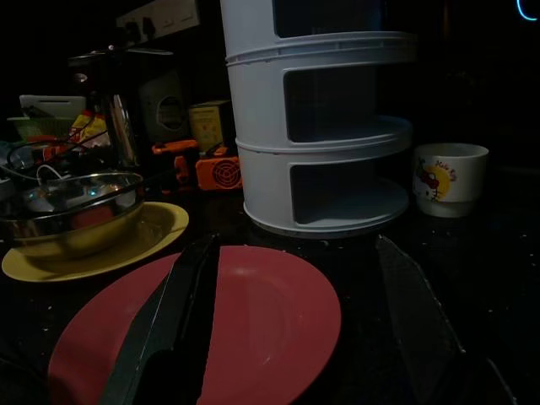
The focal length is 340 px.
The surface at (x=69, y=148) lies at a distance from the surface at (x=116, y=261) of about 593 millimeters.
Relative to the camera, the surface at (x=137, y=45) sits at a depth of 894 millimeters.
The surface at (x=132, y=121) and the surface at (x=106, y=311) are 445 millimeters apart.
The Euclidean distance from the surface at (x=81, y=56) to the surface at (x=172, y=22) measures 294 millimeters.
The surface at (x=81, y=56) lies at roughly 588 millimeters from the camera.
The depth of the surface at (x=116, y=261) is 382 millimeters.
